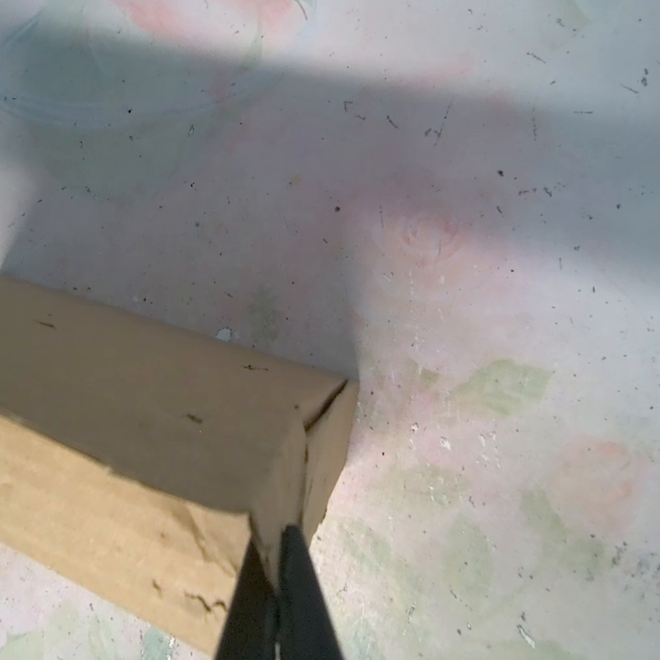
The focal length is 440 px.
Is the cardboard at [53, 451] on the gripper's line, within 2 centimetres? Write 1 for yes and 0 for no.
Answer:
0
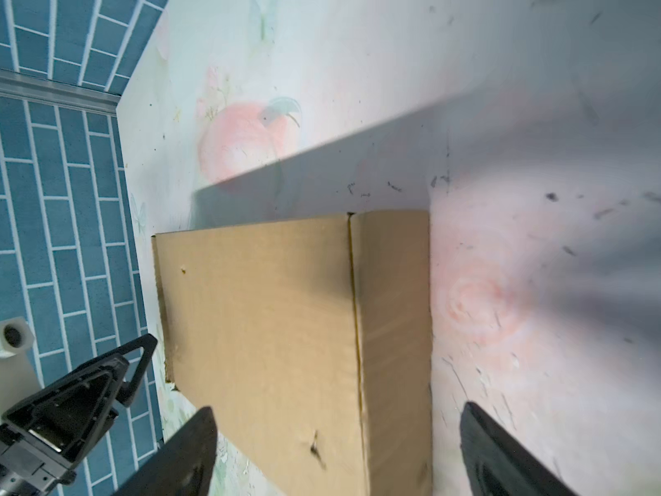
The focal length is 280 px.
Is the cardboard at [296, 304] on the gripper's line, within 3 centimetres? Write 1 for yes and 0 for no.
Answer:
1
